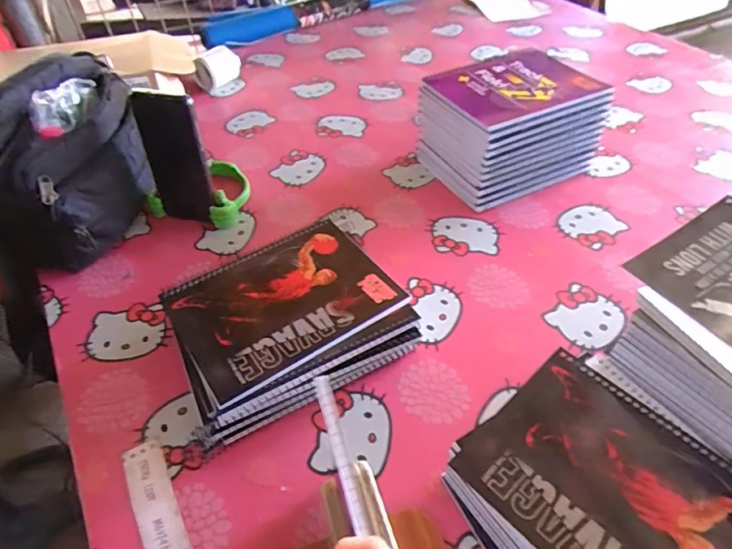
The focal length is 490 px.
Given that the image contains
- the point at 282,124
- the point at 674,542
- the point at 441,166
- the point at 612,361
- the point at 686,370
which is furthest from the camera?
the point at 282,124

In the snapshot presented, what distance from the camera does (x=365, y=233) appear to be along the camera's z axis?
61.5 centimetres

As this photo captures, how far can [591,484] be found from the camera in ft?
1.113

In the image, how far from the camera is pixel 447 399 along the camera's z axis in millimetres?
453

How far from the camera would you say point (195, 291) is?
48.3 cm

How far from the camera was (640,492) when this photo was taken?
0.335 metres

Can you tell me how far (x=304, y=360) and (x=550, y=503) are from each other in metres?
0.217

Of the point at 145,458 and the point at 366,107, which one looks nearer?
the point at 145,458

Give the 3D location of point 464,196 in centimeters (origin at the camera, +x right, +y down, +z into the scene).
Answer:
(13.2, -10.5, 65.4)

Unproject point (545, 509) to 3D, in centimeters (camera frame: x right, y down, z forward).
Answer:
(12.1, 15.8, 32.9)

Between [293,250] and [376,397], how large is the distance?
6.93 inches

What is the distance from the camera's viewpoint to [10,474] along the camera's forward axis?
1293 mm

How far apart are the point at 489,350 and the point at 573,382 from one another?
10.4 cm

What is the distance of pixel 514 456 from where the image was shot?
1.163ft

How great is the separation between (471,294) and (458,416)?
0.489 feet

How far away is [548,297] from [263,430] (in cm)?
32.5

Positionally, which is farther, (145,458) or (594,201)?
(594,201)

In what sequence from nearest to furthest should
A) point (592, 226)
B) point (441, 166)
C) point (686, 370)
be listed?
1. point (686, 370)
2. point (592, 226)
3. point (441, 166)

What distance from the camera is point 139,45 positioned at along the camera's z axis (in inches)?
32.96

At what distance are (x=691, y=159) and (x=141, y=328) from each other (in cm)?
77.2

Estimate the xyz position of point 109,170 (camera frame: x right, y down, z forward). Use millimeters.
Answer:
(-289, -118, 551)

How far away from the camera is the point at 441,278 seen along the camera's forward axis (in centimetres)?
55.6

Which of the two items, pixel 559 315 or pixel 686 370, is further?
pixel 559 315
